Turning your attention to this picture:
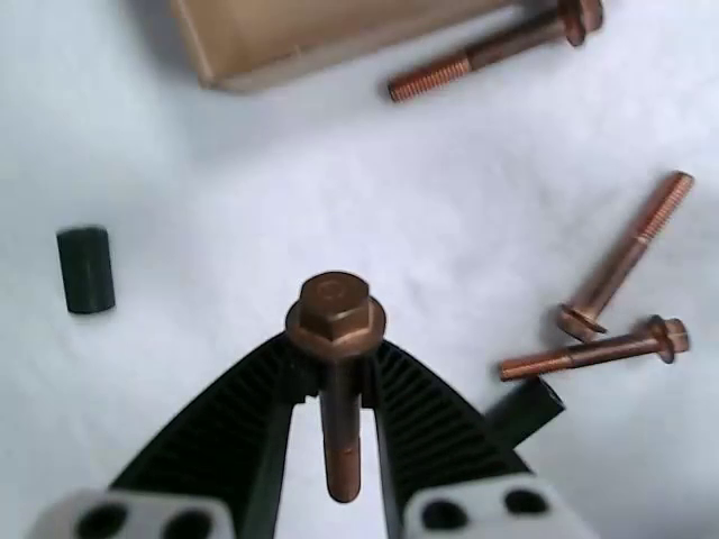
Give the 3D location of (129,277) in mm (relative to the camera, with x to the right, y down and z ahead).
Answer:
(-101, 4, 221)

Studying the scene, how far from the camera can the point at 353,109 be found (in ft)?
0.656

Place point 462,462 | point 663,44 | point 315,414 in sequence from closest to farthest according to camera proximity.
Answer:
point 462,462 → point 663,44 → point 315,414

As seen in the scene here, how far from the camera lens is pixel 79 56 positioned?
198mm

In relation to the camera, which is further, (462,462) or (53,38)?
(53,38)

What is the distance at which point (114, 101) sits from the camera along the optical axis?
0.202 meters

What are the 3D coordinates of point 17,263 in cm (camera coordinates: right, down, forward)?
(-15.0, -0.3, 22.1)

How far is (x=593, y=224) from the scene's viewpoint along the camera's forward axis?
208 mm

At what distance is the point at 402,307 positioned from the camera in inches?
8.69

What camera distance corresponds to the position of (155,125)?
0.669 feet

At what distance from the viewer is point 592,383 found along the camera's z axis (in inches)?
8.93

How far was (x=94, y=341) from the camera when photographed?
0.230 metres

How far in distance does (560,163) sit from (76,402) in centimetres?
23.9

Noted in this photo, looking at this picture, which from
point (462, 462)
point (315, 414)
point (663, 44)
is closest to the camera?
point (462, 462)

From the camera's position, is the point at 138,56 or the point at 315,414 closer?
the point at 138,56

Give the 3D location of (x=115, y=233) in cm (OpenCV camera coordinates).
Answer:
(-10.4, -1.5, 21.6)

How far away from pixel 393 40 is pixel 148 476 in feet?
0.507

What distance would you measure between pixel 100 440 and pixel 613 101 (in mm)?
269

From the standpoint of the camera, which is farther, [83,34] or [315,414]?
[315,414]

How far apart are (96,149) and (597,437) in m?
0.251

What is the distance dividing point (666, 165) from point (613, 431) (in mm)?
120

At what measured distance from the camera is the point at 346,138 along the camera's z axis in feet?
0.665

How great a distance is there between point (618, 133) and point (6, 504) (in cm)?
33.3
